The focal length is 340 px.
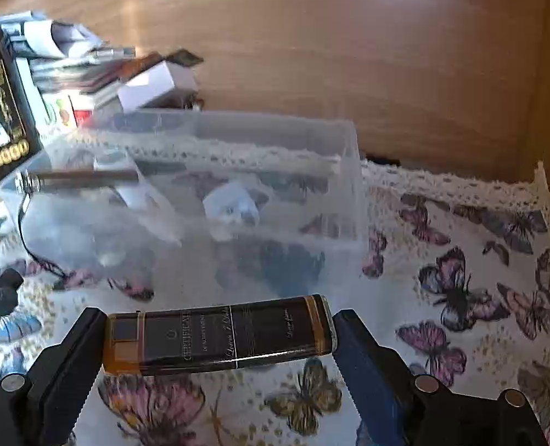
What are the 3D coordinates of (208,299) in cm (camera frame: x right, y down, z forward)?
(-4.3, 5.0, 21.5)

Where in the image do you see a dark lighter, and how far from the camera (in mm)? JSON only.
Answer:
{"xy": [222, 340], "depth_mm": 103}

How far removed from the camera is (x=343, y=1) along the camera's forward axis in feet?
1.001

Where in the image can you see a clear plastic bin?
[337, 151]

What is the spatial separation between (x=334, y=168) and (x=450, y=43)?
0.205 m

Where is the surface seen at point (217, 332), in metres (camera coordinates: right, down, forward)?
(-0.018, 0.035, 0.105)

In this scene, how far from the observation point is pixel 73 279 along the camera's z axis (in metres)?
0.218

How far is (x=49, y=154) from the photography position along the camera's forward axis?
23.7 centimetres

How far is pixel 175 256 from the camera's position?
19.0cm

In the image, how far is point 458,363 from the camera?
0.182 meters

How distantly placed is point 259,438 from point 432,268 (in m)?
0.179

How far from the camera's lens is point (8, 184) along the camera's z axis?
0.638ft

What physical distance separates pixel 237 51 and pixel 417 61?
0.683ft

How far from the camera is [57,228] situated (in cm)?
19.6

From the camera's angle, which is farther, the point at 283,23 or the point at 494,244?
the point at 283,23

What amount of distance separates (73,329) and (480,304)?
25.6 cm

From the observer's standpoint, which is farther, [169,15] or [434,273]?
[169,15]

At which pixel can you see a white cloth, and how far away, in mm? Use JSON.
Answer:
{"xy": [476, 364], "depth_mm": 180}

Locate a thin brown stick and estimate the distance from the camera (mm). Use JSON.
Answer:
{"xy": [84, 178], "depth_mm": 218}

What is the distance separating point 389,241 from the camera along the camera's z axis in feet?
0.886
